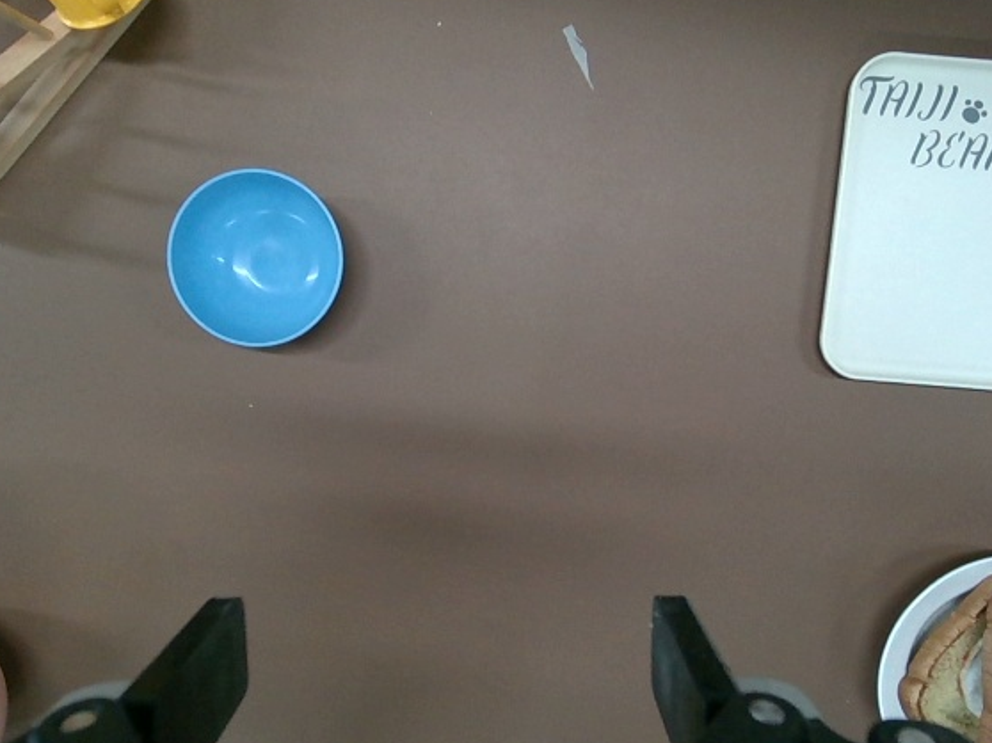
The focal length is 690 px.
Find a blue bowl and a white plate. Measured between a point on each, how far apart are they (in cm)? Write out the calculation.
Blue bowl: pixel (253, 237), depth ~ 55.1 cm
White plate: pixel (941, 288), depth ~ 56.7 cm
Difference in the image plane ~ 56.6 cm
Depth difference = 56.7 - 55.1 = 1.6 cm
Total distance = sqrt(difference in the image plane**2 + depth difference**2) = sqrt(56.6**2 + 1.6**2) = 56.6 cm
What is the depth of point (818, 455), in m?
0.58
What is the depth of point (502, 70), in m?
0.56
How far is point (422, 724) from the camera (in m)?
0.60
